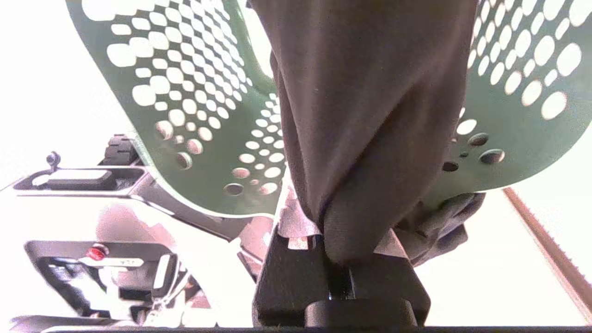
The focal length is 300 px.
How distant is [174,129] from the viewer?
0.35m

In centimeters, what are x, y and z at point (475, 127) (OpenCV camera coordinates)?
(18.4, -4.1, 30.7)

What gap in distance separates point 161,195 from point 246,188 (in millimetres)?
167

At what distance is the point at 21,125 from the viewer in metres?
0.64

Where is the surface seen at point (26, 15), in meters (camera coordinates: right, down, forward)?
(-0.456, -0.256, 0.509)

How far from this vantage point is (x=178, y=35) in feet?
1.14

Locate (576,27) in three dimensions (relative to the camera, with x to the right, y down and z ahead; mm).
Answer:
(199, -99, 211)

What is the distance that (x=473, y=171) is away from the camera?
27.9 centimetres

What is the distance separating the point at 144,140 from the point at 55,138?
1.625 feet

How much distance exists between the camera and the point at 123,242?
48.5cm

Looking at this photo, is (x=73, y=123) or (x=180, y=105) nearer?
(x=180, y=105)

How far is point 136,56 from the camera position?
304 millimetres

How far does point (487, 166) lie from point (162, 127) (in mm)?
334

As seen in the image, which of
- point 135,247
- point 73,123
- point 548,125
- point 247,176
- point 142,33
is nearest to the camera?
point 548,125

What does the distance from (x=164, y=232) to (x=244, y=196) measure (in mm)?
187

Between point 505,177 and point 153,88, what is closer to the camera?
point 505,177

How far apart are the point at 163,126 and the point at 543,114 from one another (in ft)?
1.20

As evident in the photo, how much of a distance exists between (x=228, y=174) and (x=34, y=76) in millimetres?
490

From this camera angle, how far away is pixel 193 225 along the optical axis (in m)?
0.45

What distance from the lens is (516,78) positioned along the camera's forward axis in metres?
0.27

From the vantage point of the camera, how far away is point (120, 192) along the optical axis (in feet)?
1.45

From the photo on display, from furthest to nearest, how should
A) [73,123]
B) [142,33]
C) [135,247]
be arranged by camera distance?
1. [73,123]
2. [135,247]
3. [142,33]

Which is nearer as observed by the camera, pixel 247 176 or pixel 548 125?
pixel 548 125
